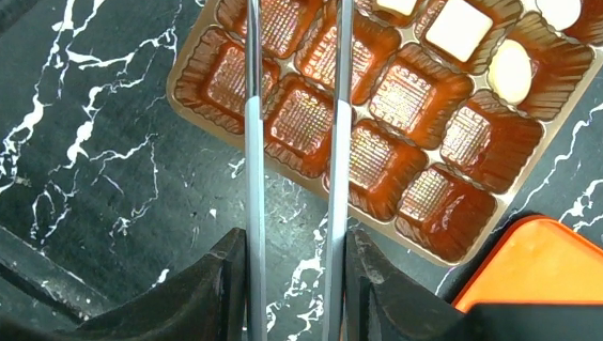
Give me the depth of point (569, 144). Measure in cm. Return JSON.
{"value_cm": 28.8}
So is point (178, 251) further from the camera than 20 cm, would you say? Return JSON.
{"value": true}
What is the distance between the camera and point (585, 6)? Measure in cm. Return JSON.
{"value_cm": 24.2}
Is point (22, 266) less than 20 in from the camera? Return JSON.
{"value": true}
